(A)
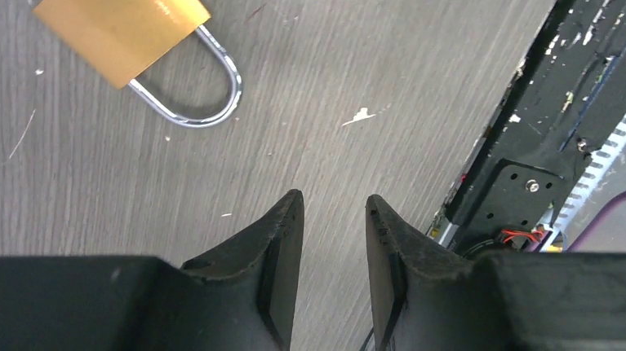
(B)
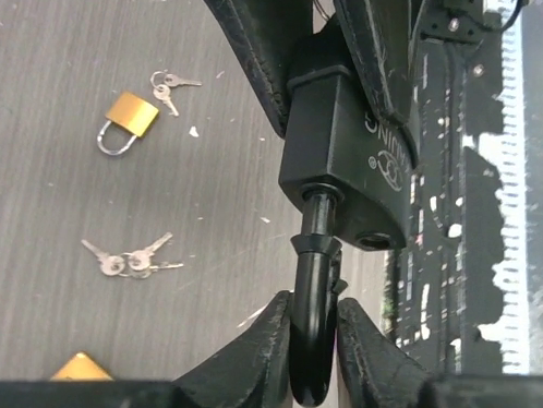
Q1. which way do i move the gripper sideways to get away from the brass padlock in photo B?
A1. right

